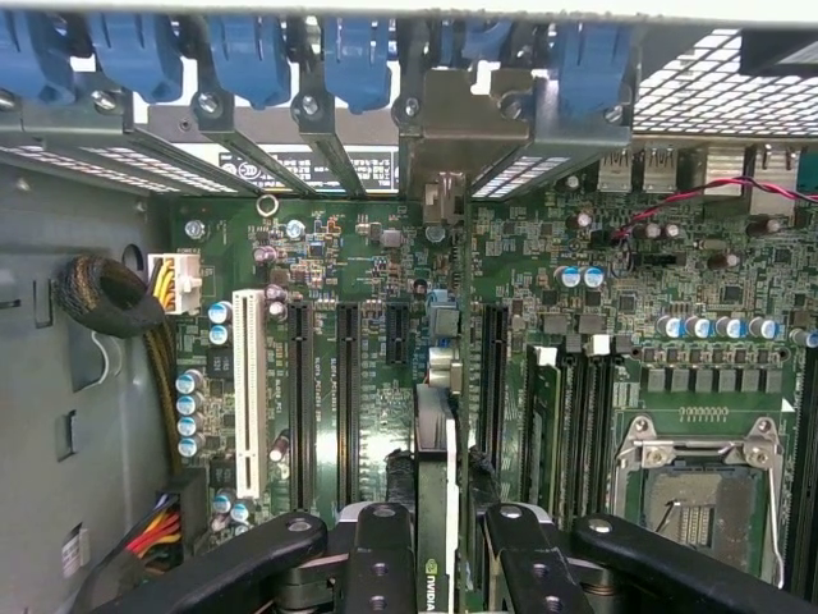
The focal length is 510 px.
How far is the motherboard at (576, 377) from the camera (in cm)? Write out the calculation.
Physical size ≈ 27.3 cm
Opposite edges: (178, 350), (800, 393)
Size in pixels = √((800 - 178)² + (393 - 350)²) = 623 px
Depth = focal length · physical size / size in pixels = 510 · 27.3 / 623 = 22.3 cm
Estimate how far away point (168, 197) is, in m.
0.203
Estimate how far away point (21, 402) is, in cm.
13.8
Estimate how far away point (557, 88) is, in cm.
9.8
